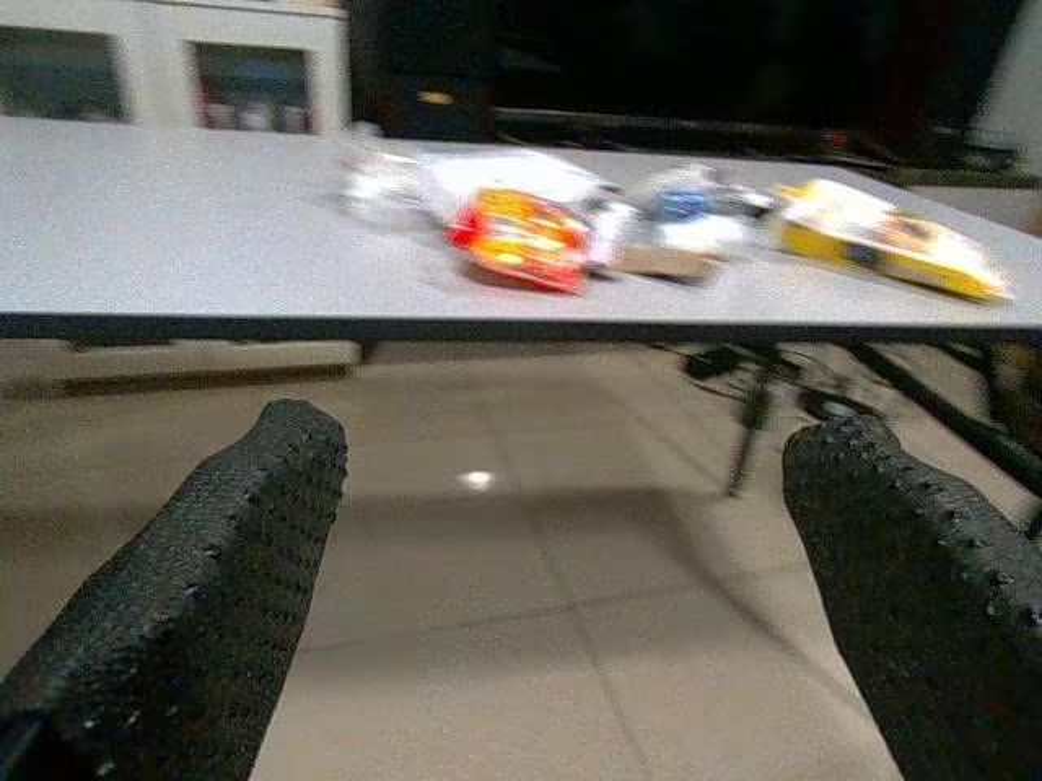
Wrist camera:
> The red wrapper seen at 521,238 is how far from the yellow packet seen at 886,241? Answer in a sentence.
A string stretched from the yellow packet seen at 886,241 to the red wrapper seen at 521,238 would measure 34.4 cm.
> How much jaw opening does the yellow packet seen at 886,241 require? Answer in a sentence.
Measured across, the yellow packet seen at 886,241 comes to 6.0 cm.
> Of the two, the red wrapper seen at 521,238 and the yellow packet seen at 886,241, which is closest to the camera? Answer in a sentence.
Of the red wrapper seen at 521,238 and the yellow packet seen at 886,241, the shallower in depth is the red wrapper.
